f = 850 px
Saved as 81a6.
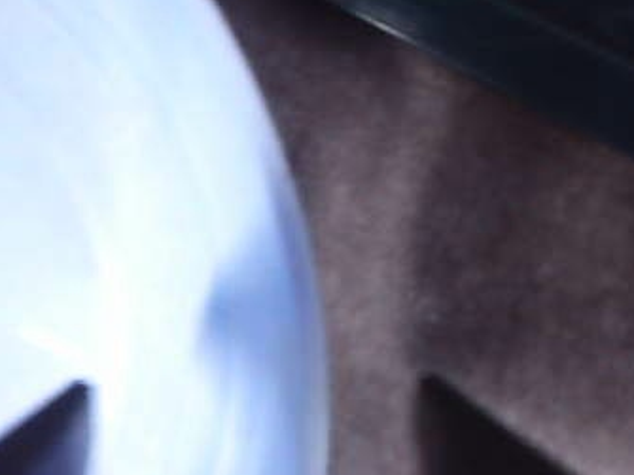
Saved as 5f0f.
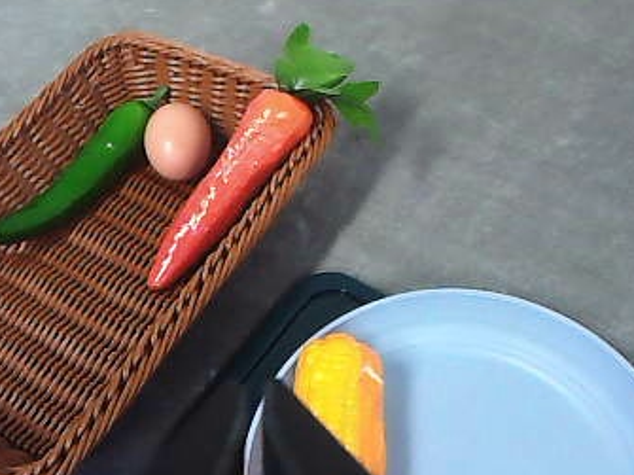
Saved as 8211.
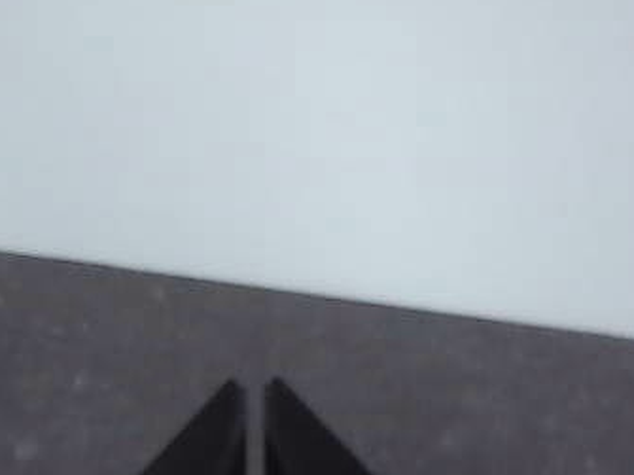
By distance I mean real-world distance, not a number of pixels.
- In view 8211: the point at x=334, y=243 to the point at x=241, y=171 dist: 4.1 inches
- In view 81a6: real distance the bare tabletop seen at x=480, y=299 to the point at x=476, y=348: 0.3 inches
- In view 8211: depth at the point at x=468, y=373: 27.4 inches
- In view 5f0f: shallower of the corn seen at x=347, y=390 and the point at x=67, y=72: the corn seen at x=347, y=390
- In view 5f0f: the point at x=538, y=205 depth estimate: 20.4 inches
